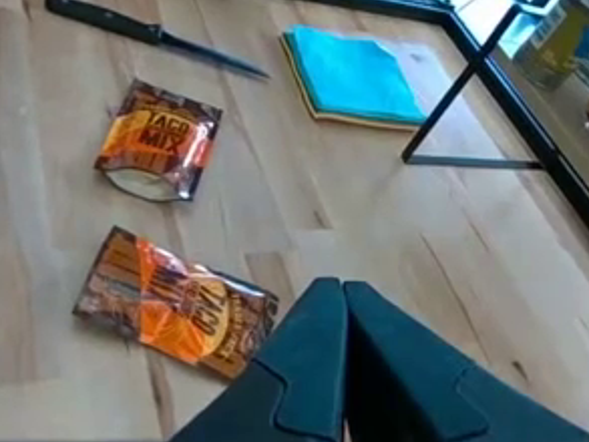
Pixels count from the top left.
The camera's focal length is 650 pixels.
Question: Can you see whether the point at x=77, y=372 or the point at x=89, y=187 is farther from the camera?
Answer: The more distant is the point at x=89, y=187.

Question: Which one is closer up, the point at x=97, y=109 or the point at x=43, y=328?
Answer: The nearer one is the point at x=43, y=328.

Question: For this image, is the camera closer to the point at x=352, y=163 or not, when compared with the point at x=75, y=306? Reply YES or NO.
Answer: NO

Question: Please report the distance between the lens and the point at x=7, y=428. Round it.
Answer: Looks like 34 centimetres.

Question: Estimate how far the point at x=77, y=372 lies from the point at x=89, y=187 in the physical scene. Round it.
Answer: 14 centimetres or so.

